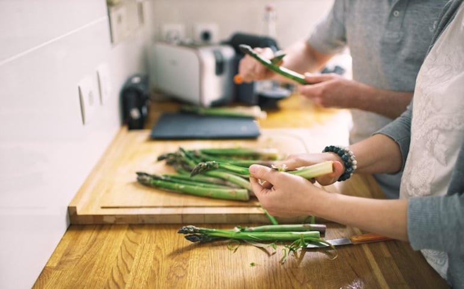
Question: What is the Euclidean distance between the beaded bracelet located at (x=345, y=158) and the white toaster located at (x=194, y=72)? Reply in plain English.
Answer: As the crow flies, the beaded bracelet located at (x=345, y=158) to the white toaster located at (x=194, y=72) is 69 centimetres.

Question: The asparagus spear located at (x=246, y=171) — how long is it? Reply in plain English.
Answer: In the real world, the longest dimension of the asparagus spear located at (x=246, y=171) is about 20 centimetres.

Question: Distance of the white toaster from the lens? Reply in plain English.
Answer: The scene depth at the white toaster is 160 centimetres.

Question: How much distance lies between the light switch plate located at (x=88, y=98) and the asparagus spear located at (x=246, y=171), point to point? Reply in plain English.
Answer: Going straight from the light switch plate located at (x=88, y=98) to the asparagus spear located at (x=246, y=171) covers 37 centimetres.

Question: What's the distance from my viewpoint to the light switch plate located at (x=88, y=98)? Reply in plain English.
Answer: From the lens, the light switch plate located at (x=88, y=98) is about 118 centimetres away.

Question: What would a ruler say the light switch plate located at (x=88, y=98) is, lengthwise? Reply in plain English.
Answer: Along its longest axis, the light switch plate located at (x=88, y=98) measures 9 centimetres.

